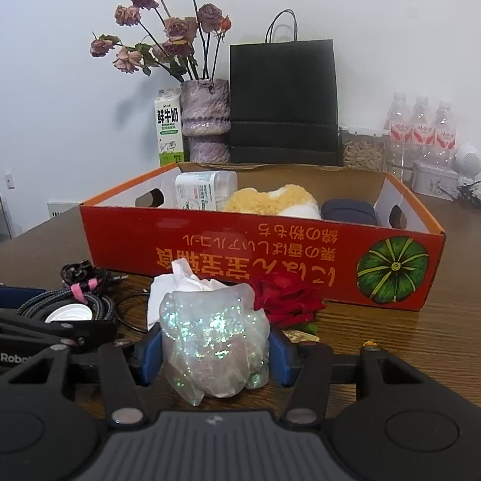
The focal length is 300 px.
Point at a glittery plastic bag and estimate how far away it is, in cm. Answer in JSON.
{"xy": [214, 333], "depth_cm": 12.3}
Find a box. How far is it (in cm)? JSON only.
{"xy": [134, 229], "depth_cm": 26.0}
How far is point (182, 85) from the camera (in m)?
0.664
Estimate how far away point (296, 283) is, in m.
0.197
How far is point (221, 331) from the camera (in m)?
0.124
